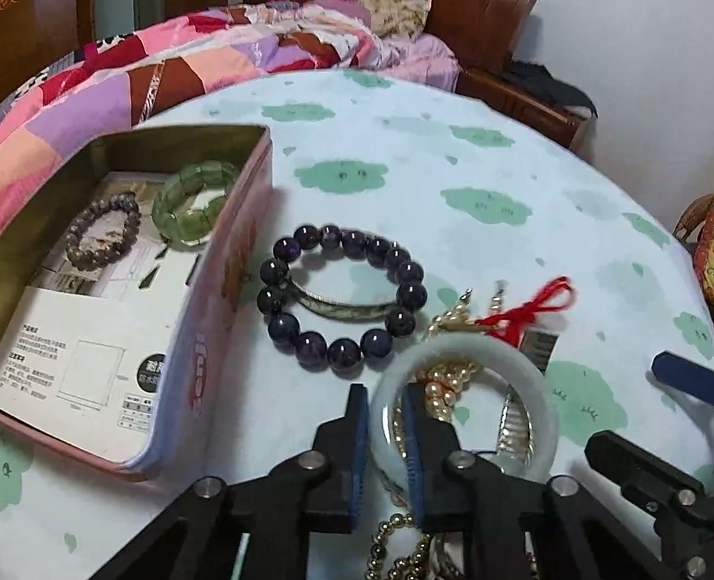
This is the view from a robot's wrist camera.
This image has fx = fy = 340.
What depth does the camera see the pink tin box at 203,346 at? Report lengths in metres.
0.110
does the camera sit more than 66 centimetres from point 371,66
Yes
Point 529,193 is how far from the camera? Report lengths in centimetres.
24.5
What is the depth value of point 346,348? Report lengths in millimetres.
137
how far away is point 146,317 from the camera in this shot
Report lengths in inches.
5.6
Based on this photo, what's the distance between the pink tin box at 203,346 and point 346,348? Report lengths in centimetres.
5.8
